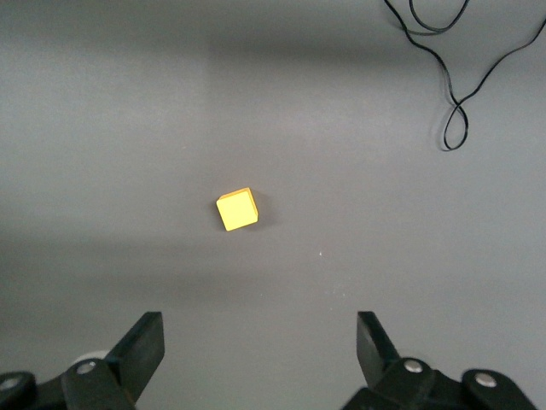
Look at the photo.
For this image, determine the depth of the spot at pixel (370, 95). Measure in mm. It's about 527mm away.
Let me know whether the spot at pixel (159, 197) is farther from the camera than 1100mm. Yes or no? no
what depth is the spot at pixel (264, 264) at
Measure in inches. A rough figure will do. Maybe 22in.
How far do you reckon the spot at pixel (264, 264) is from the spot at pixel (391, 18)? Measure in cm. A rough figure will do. The distance is about 44cm.
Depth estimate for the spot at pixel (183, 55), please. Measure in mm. 508mm from the camera.
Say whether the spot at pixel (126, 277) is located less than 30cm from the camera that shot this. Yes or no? no
